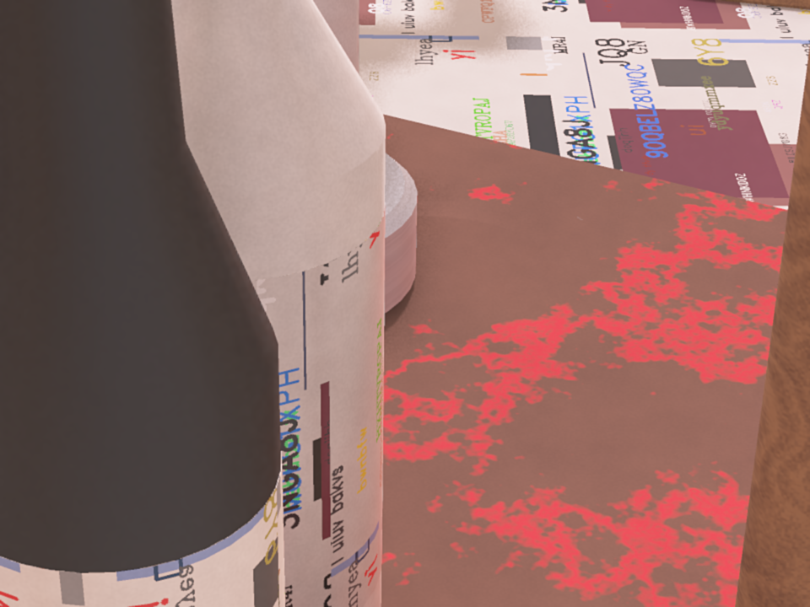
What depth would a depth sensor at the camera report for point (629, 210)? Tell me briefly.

Close to 66.3cm.

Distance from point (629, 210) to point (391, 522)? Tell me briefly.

About 19.7cm, straight-line.

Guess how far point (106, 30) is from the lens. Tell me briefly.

Roughly 27.8cm from the viewpoint.

